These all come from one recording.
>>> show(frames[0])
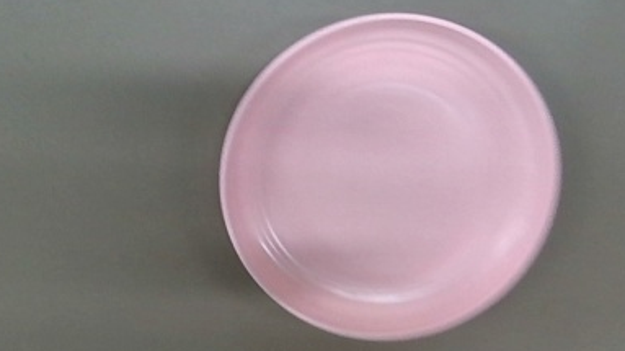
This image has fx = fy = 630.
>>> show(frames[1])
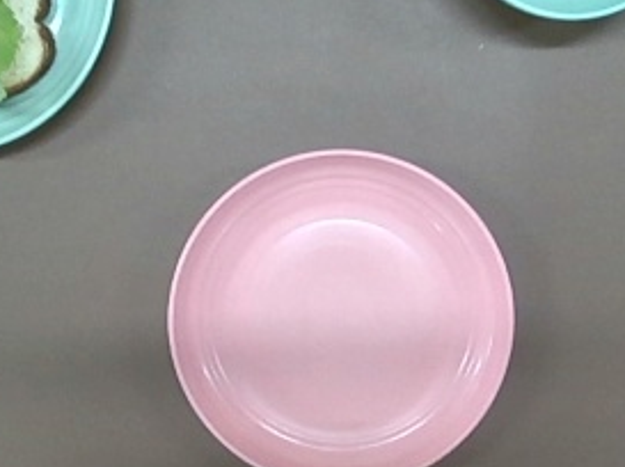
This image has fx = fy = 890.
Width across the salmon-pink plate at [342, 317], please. 196 millimeters.
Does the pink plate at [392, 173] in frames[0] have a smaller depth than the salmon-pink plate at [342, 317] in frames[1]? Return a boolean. True
